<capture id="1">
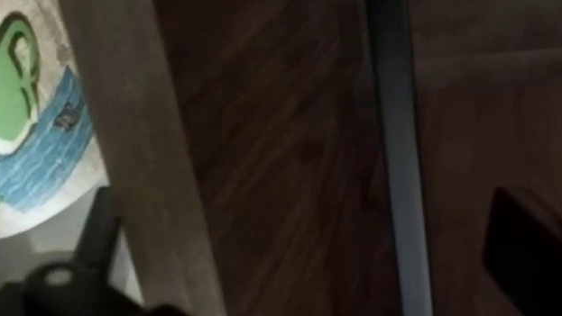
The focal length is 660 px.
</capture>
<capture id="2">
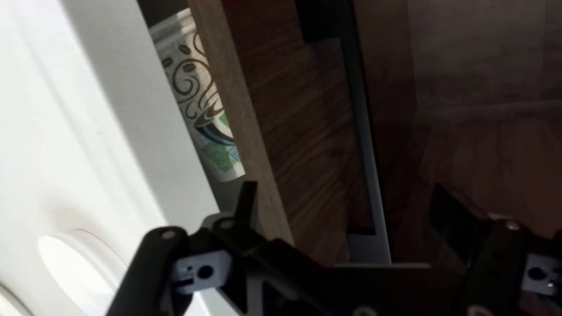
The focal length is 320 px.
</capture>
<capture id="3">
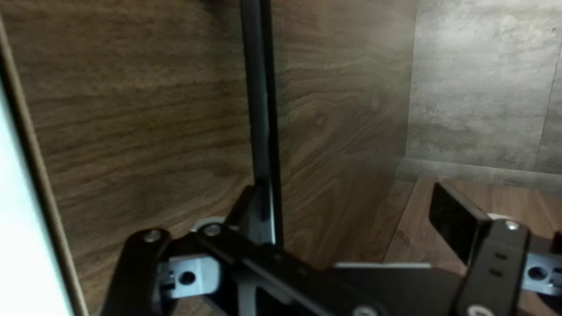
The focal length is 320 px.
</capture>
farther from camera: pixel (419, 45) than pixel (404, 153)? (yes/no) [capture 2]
yes
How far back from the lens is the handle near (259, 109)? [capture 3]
14.4 cm
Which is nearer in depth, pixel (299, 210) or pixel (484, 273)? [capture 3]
pixel (484, 273)
